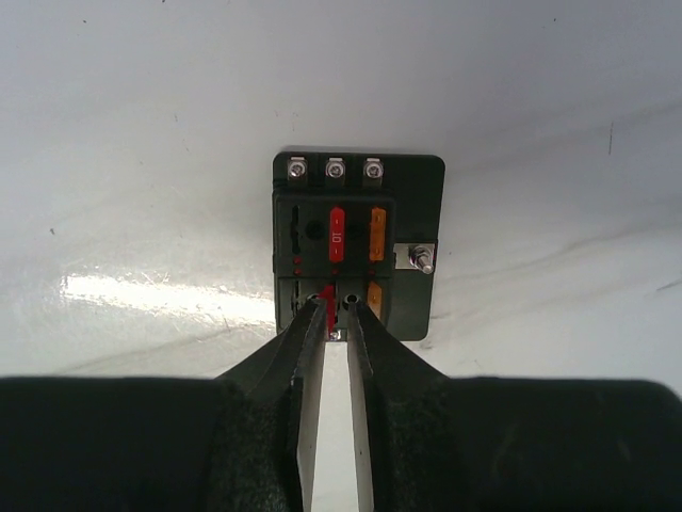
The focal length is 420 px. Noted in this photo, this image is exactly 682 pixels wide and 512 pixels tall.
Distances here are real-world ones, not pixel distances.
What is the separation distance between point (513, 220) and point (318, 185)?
88mm

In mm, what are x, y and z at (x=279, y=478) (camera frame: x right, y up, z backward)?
(-10, -33, -63)

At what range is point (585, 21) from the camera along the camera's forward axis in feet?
0.53

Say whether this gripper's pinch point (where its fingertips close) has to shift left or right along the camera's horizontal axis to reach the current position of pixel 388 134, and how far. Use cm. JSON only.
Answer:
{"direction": "right", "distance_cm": 2.4}

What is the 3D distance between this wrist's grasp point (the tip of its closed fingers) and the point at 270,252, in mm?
49

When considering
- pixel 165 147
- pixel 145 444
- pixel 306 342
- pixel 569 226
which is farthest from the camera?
pixel 569 226

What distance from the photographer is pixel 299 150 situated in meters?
0.17

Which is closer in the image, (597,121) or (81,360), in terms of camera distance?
(597,121)

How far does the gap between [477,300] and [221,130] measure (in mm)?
137

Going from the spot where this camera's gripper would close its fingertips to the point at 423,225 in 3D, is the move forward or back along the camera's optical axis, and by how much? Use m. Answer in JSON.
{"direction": "forward", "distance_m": 0.032}

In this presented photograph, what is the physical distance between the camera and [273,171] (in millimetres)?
171

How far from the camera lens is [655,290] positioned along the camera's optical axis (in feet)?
0.67

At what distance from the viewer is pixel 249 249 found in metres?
0.18

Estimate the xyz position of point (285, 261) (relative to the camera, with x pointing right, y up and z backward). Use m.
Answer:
(-0.024, -0.001, -0.170)

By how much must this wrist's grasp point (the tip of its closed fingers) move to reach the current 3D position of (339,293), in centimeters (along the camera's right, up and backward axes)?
(0.4, 0.3, -2.5)

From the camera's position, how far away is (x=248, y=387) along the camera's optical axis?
0.07 metres

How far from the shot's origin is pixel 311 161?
0.561ft

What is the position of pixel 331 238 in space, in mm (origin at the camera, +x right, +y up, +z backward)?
(-5, 8, -166)

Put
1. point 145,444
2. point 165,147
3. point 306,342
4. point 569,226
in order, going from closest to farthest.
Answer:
point 145,444 → point 306,342 → point 165,147 → point 569,226

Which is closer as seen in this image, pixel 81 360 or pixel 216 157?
pixel 216 157

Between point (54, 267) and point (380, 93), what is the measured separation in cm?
15.7

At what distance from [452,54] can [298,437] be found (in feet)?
0.49

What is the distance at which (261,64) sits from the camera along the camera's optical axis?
0.521 ft

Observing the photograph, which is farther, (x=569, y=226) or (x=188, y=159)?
(x=569, y=226)

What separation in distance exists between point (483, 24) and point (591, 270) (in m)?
0.12

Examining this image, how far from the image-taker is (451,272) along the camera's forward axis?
0.19m

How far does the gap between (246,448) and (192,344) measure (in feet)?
0.53
